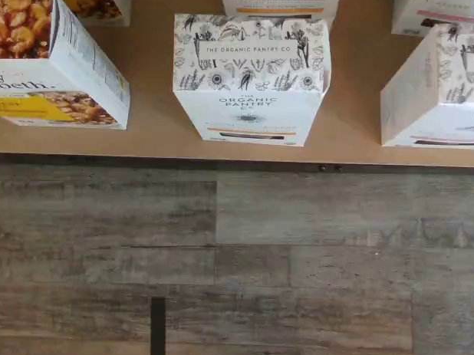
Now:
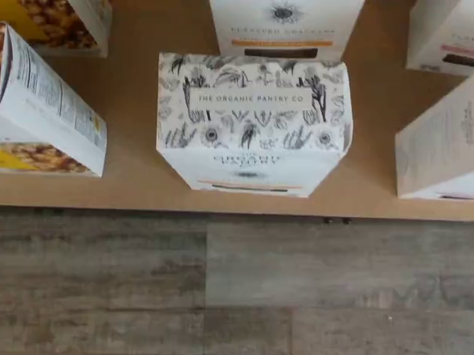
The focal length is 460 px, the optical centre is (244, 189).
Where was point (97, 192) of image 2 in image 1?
[122, 142]
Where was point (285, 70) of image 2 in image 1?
[276, 25]
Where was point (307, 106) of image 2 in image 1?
[294, 54]
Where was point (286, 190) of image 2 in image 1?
[282, 137]
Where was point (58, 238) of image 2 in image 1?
[89, 186]
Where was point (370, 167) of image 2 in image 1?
[358, 120]
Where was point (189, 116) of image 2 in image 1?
[198, 64]
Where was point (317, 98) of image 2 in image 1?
[302, 48]
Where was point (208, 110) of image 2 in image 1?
[214, 59]
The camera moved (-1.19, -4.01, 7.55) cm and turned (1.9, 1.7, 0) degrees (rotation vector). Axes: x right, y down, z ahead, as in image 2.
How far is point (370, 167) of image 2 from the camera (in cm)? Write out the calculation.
Match in image 1: (358, 120)
Lens distortion: small
Without the rotation = (358, 120) rotated by (-1.9, -1.7, 0) degrees = (343, 136)
Shift in y = 136 - 167 = -31 px
Pixels from centre = 136 - 189 = -53 px
Depth = (focal length * move down - pixels from centre * move ahead) / shift = (460 * (-4.01) - (-53) * 7.55) / (-31) = (-1844.6 - (-400.15)) / (-31) = -1444.45 / (-31) = 46.6 cm
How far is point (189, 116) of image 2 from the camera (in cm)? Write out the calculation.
Match in image 1: (198, 64)
Lens distortion: small
Without the rotation = (198, 64) rotated by (-1.9, -1.7, 0) degrees = (185, 80)
Shift in y = 80 - 116 = -36 px
Pixels from centre = 80 - 189 = -109 px
Depth = (focal length * move down - pixels from centre * move ahead) / shift = (460 * (-4.01) - (-109) * 7.55) / (-36) = (-1844.6 - (-822.95)) / (-36) = -1021.65 / (-36) = 28.4 cm
